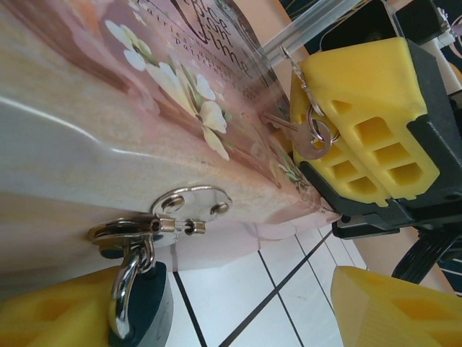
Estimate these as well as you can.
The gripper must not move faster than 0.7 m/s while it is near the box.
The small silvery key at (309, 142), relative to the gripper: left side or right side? right
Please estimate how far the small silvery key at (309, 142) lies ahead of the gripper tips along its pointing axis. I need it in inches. 1.2
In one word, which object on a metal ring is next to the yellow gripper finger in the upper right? Key
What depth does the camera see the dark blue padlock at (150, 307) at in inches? 2.9
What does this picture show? A gripper with yellow fingers is close to a pink box with a flower design and a metal latch, with a key on a ring by one of the fingers.
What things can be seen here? There is a pink flowered box, a metal latch with a shiny shackle, a key on a ring, yellow gripper fingers and a white tiled surface.
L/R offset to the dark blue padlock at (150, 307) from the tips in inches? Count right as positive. -0.9
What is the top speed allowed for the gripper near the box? The top speed allowed is 0.7 m/s.
